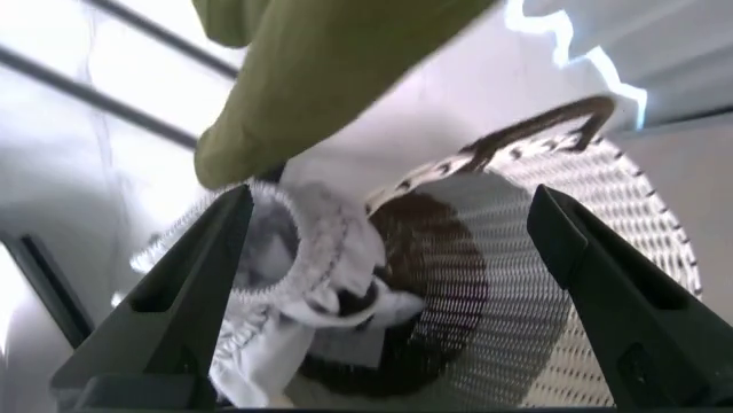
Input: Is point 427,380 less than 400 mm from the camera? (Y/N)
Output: N
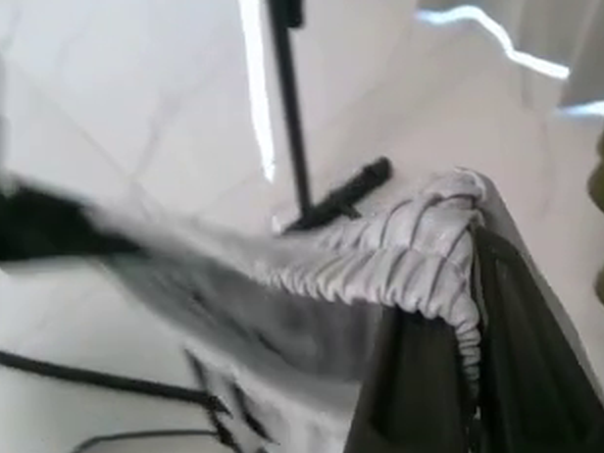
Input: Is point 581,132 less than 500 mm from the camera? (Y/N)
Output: N
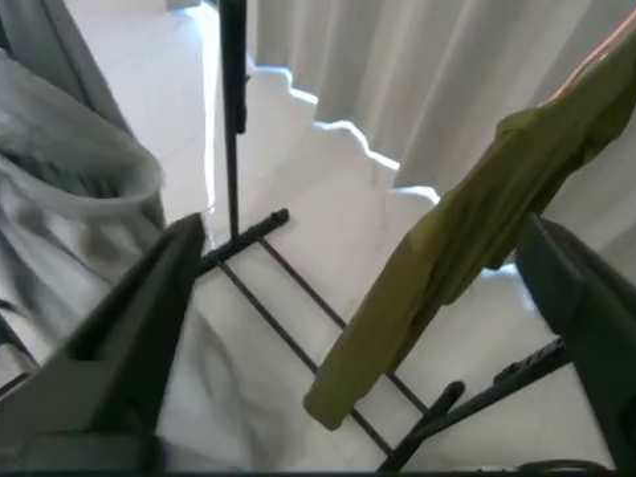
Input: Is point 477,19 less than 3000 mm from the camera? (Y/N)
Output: Y
